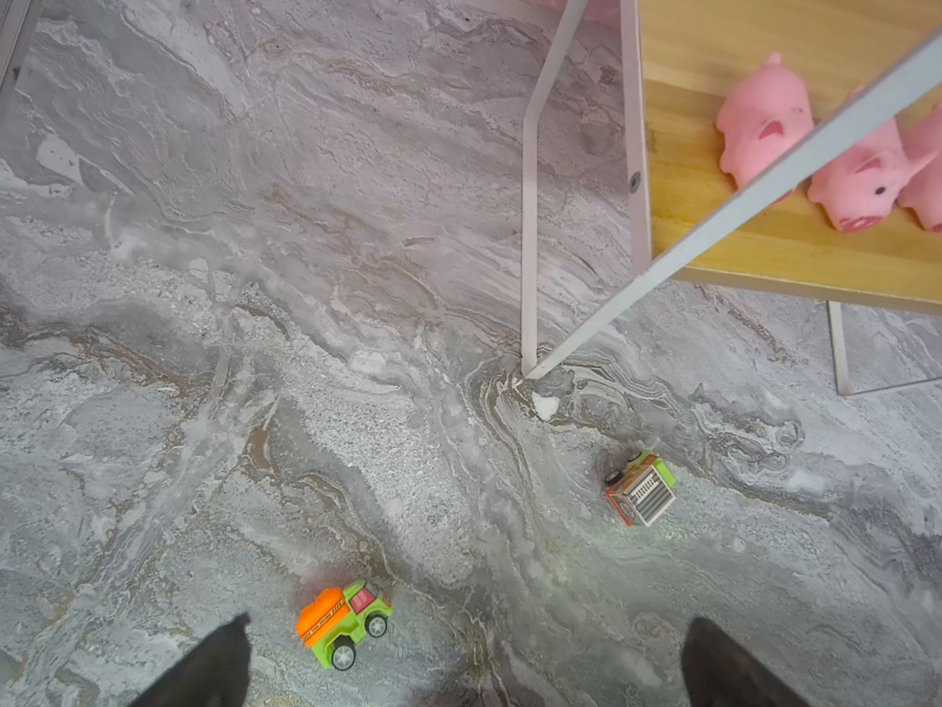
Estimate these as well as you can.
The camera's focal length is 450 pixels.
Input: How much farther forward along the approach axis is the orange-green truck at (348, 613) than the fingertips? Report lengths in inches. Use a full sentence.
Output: The orange-green truck at (348, 613) lies ahead of the gripper tips, along the gripper axis, by 4.4 in.
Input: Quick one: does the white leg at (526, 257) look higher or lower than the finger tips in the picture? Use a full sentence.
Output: The white leg at (526, 257) is higher in the picture.
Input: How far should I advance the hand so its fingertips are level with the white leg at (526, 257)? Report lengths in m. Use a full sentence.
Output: Counting only the direction the gripper points, the white leg at (526, 257) is ahead of the jaw tips by 0.289 m.
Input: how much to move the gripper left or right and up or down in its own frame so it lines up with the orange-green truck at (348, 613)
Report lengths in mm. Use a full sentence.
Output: The in-plane displacement from the gripper axis to the orange-green truck at (348, 613) amounts to 67 mm to the left and 135 mm down.
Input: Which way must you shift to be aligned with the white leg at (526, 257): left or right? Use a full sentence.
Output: The lateral correction needed for the white leg at (526, 257) is to the right.
